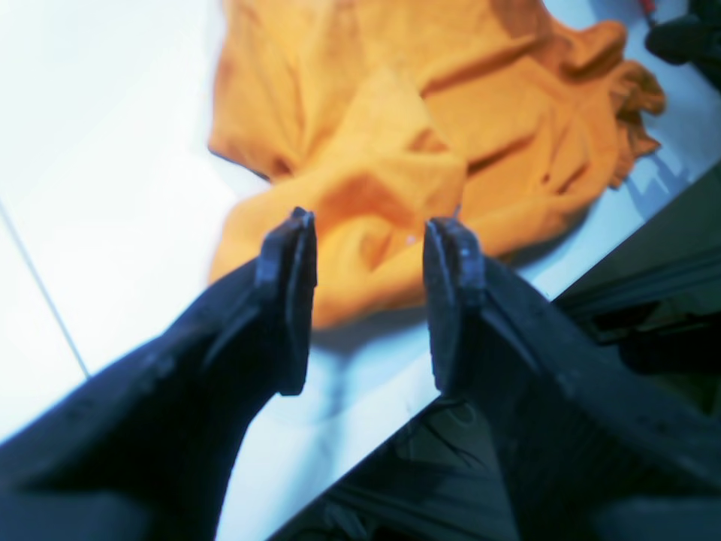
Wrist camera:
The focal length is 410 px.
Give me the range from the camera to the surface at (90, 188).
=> 21.4 cm.
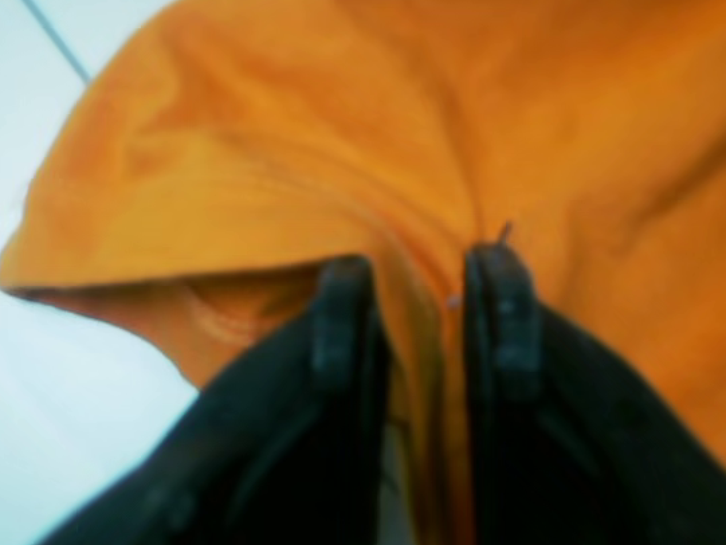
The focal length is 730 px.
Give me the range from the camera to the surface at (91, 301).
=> 15.6 cm.
